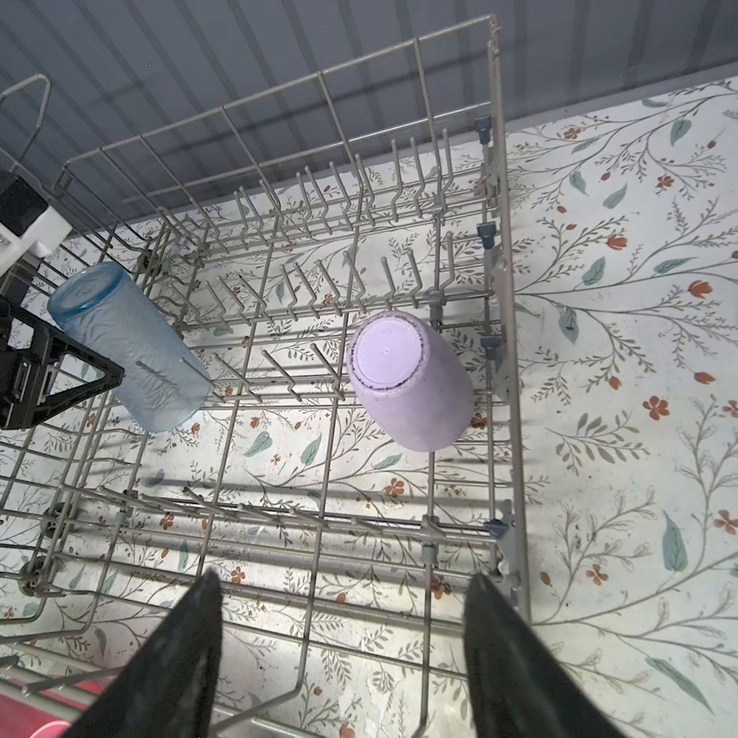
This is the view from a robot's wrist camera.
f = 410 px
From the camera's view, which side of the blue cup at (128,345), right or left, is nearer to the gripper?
right
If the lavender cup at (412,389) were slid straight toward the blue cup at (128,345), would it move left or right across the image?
left
